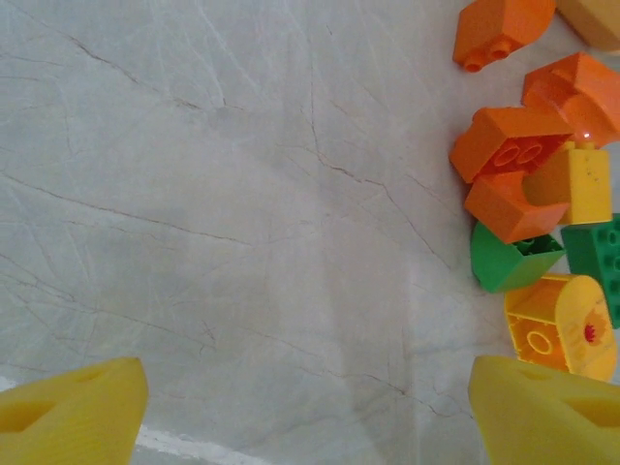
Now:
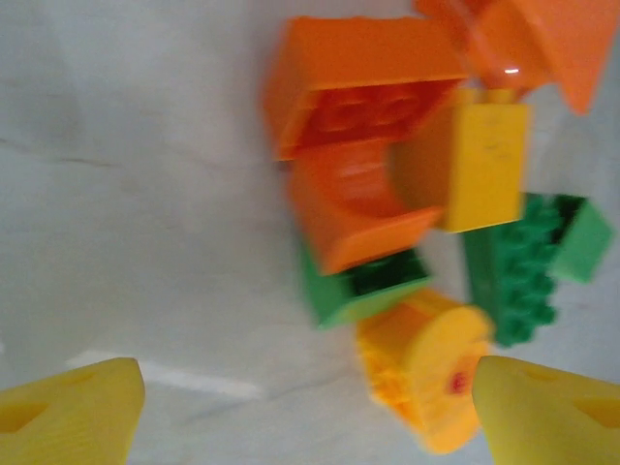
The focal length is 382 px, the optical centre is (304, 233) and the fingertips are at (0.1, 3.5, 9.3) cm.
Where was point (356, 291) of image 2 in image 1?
[524, 254]
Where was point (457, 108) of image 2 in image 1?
[568, 150]
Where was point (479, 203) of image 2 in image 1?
[586, 207]
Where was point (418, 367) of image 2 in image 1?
[561, 316]
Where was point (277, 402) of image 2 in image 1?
[458, 353]
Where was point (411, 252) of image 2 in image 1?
[549, 236]
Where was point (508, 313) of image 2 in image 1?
[612, 298]
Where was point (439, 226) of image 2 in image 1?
[562, 221]
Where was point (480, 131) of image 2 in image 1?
[581, 164]
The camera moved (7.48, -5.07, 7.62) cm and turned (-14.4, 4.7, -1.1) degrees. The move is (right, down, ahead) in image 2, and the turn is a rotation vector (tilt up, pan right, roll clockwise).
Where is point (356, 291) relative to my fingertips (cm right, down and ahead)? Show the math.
In image 1: (524, 254)
Lens distortion: small
Without the rotation = (524, 254) rotated by (14.4, -4.7, 1.1) degrees = (488, 162)
Parallax in x = 488 − 356 = 132 px
Pixels from centre = 488 − 304 = 184 px
Depth = (focal length × move right − pixels from centre × move ahead) ÷ parallax = (382 × 7.48 − 184 × 7.62) ÷ 132 = (2857.36 − 1402.08) ÷ 132 = 1455.28 ÷ 132 = 11.0 cm
Right of the camera = (x − centre x) × depth ÷ focal length = (356 − 304) × 11.0 ÷ 382 = 1.5 cm
Down from the camera = (y − centre y) × depth ÷ focal length = (291 − 233) × 11.0 ÷ 382 = 1.7 cm
Offset = (right, down, depth) − fingertips = (1.5, 1.7, 11.0) − (0.1, 3.5, 9.3) = (1.4, -1.8, 1.7) cm
If I closed now, would that point be between the fingertips? no
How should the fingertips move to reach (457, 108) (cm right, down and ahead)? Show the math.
In image 1: (568, 150)
Lens distortion: small
Without the rotation = (568, 150) rotated by (14.4, -4.7, 1.1) degrees = (547, 54)
Parallax in x = 547 − 457 = 90 px
Pixels from centre = 547 − 304 = 243 px
Depth = (focal length × move right − pixels from centre × move ahead) ÷ parallax = (382 × 7.48 − 243 × 7.62) ÷ 90 = (2857.36 − 1851.66) ÷ 90 = 1005.7 ÷ 90 = 11.2 cm
Right of the camera = (x − centre x) × depth ÷ focal length = (457 − 304) × 11.2 ÷ 382 = 4.5 cm
Down from the camera = (y − centre y) × depth ÷ focal length = (108 − 233) × 11.2 ÷ 382 = -3.7 cm
Offset = (right, down, depth) − fingertips = (4.5, -3.7, 11.2) − (0.1, 3.5, 9.3) = (4.4, -7.2, 1.9) cm
If I closed now, would that point be between the fingertips? no
